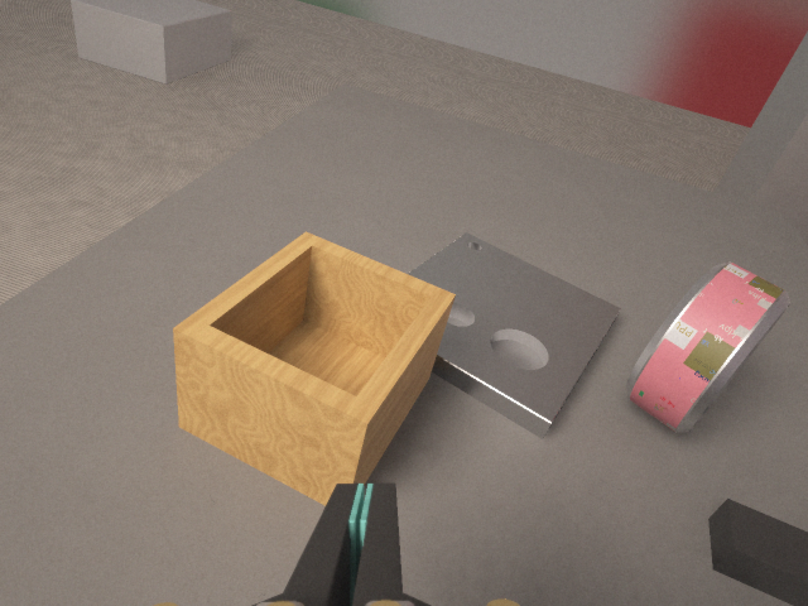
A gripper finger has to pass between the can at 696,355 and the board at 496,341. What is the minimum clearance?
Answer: 0.022m.
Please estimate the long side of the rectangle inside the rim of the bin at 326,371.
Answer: 0.072m.
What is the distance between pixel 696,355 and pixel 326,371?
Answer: 0.166m.
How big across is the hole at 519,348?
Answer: 0.032m.
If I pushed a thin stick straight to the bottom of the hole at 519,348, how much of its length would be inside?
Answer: 0.008m.
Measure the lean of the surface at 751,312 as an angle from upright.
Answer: 63°.
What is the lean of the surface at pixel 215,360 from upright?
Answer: 0°.
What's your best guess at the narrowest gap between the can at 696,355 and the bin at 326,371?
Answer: 0.093m.
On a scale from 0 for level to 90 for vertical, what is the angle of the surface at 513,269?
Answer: 0°.
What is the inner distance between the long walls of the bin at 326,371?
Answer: 0.062m.
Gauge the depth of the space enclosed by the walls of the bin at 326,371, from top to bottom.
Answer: 0.046m.
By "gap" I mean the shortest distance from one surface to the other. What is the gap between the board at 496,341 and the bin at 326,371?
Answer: 0.005m.
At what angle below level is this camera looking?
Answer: 36°.
